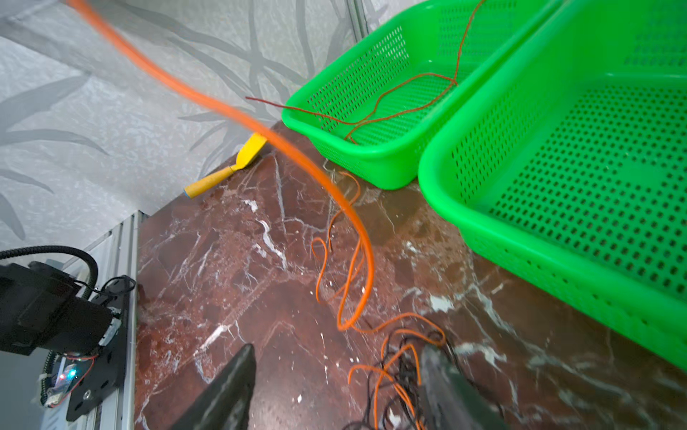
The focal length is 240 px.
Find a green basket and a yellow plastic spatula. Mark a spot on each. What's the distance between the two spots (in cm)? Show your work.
Green basket: at (554, 167), depth ≈ 26.7 cm
Yellow plastic spatula: at (254, 145), depth ≈ 53.3 cm
Gap across the image ≈ 43.1 cm
Depth gap = 53.3 - 26.7 = 26.6 cm
Total distance = √(gap across the image² + depth gap²) = √(43.1² + 26.6²) = 50.6 cm
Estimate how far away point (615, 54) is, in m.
0.301
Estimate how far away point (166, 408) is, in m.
0.271
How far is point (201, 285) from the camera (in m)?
0.366
